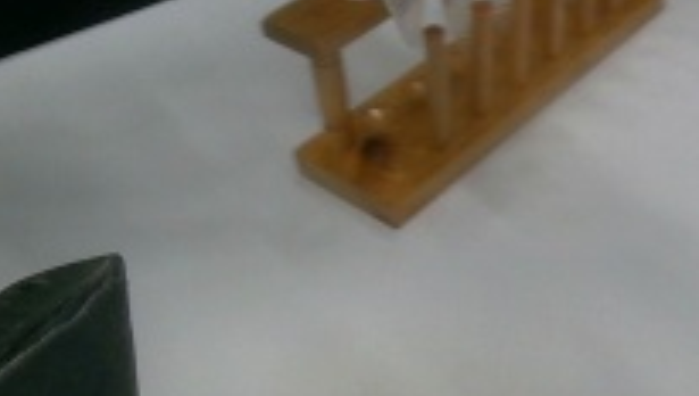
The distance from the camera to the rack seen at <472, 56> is 34.0cm.
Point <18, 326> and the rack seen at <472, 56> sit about 29.1cm from each other.
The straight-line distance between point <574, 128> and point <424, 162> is 8.5cm.
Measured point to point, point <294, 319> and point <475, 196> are 10.2cm apart.
